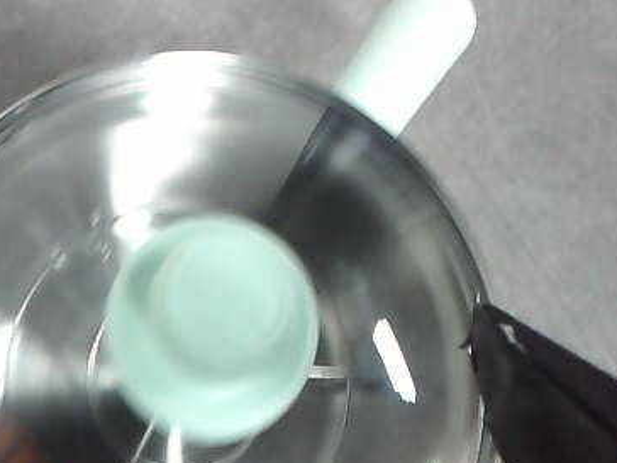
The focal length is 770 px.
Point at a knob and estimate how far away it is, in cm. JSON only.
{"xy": [212, 326], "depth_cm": 15.6}
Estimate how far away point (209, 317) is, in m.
0.16
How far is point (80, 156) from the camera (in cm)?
21.6
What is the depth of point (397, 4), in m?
0.28
